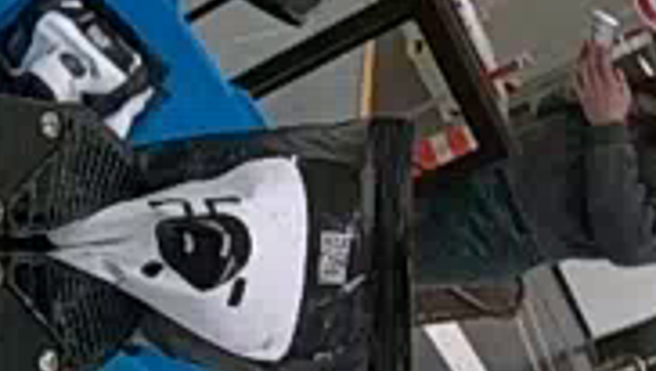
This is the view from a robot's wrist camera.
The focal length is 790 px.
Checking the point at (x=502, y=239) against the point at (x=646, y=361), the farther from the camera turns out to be the point at (x=646, y=361).
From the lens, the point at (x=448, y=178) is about 1.42m away.
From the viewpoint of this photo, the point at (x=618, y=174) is 1.29m away.
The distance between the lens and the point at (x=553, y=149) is 1.36m.
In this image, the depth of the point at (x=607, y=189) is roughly 1.29m.
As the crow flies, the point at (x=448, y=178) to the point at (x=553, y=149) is 0.19m.
